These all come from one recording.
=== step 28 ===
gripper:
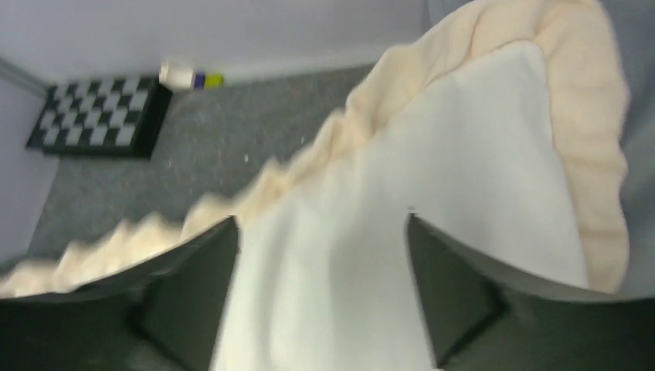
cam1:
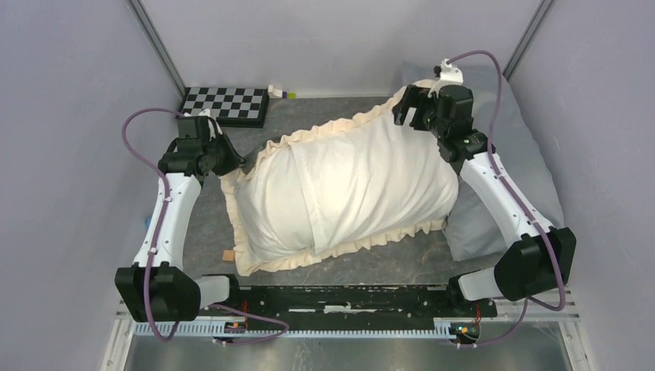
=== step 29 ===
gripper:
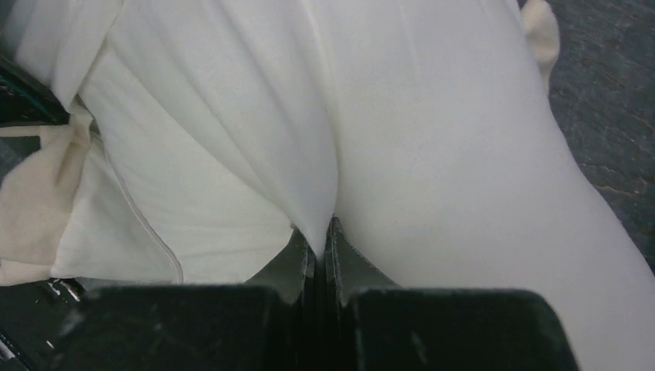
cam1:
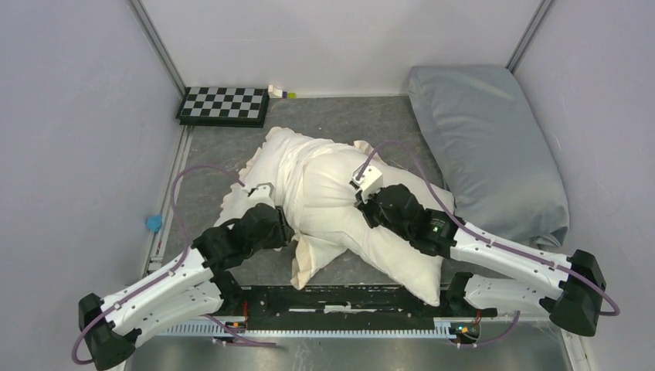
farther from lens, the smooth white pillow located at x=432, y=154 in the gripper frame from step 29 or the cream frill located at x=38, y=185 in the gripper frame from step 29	cream frill
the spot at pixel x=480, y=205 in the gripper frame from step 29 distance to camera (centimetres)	16
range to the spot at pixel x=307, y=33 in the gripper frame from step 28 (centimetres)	51
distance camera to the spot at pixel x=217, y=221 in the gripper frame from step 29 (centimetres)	16
